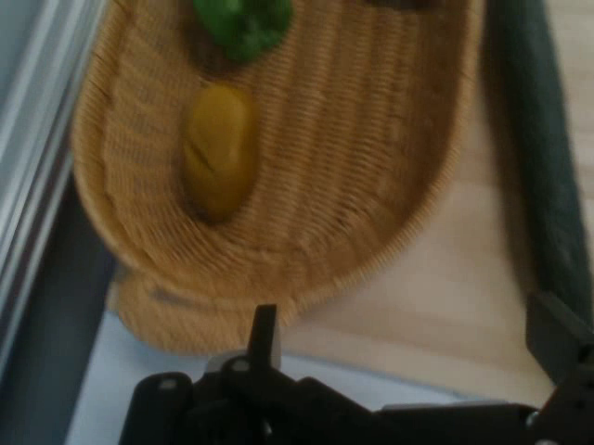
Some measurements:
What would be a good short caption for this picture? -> Robot gripper above a kitchen-style scene
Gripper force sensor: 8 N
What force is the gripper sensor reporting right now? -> 8 N
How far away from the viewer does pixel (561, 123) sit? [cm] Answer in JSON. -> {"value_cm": 36.6}
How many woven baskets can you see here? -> There is one woven basket.
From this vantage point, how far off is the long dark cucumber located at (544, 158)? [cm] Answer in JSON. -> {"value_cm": 36.3}
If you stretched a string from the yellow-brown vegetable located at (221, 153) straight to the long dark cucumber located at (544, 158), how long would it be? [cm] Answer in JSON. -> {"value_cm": 21.1}
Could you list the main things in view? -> I can see a wicker basket holding a yellow-brown item and a green item, a long dark green cucumber-like object, a pale wooden surface and a black gripper.
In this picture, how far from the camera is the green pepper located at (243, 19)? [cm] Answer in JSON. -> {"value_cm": 41.8}
